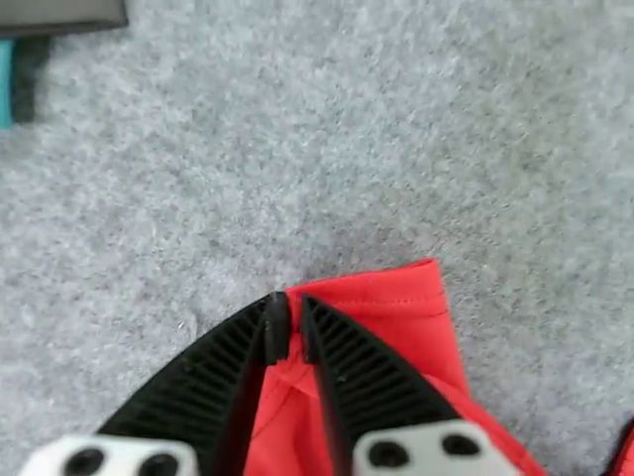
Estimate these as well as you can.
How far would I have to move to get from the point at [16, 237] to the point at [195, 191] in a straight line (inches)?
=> 2 inches
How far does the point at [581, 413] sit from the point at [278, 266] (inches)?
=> 6 inches
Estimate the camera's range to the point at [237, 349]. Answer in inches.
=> 4 inches
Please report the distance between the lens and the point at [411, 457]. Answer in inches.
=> 3 inches
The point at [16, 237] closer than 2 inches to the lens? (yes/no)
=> no
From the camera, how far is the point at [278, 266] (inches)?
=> 6 inches
